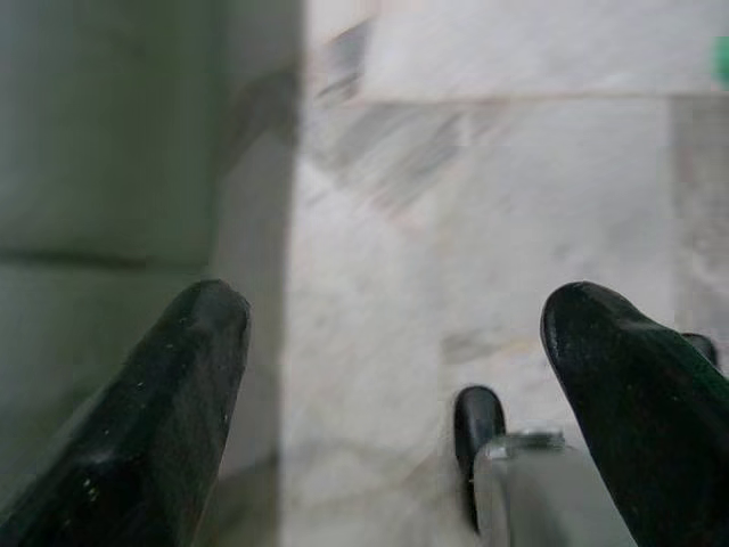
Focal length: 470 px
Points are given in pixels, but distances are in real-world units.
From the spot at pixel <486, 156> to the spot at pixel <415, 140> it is 4 in.
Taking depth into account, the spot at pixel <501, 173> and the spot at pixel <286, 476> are 22 in apart.
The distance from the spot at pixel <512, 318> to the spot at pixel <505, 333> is 1 in.
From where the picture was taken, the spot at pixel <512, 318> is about 26 in away.
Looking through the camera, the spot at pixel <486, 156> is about 27 in away.
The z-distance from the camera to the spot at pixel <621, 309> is 3 in.
